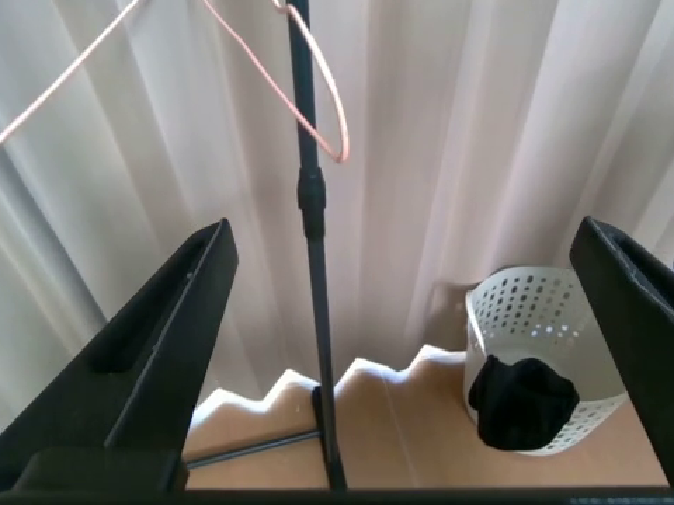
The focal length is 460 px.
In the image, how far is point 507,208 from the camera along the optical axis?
0.931 m

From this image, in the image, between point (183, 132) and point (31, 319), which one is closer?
point (183, 132)

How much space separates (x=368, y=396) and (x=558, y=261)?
2.002 feet

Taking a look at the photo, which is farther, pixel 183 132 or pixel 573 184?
pixel 573 184

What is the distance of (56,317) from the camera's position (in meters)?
0.926

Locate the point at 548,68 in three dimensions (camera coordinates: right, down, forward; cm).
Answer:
(33.6, -29.4, 71.1)

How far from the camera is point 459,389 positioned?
1.266m

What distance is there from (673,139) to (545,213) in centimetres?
27.9

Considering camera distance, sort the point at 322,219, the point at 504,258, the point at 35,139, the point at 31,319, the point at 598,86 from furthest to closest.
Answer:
the point at 504,258 > the point at 31,319 > the point at 598,86 > the point at 35,139 > the point at 322,219

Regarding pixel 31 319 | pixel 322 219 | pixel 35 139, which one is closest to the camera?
pixel 322 219

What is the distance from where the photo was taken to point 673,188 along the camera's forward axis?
0.971 metres

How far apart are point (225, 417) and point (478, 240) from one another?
791 mm

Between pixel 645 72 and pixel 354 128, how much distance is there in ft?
1.656

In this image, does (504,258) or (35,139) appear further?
(504,258)

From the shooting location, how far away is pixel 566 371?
1.237 meters

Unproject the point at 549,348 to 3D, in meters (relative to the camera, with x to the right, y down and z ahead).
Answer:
(0.604, 0.273, 1.272)

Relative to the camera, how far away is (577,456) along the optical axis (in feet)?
3.663

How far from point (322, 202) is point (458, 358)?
93.8 centimetres

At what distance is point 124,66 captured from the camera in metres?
0.597

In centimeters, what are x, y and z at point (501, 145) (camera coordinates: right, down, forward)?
(30.0, -19.6, 82.2)

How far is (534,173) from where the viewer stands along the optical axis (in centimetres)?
88.0

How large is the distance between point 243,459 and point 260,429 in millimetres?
82

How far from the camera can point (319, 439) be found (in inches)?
46.33
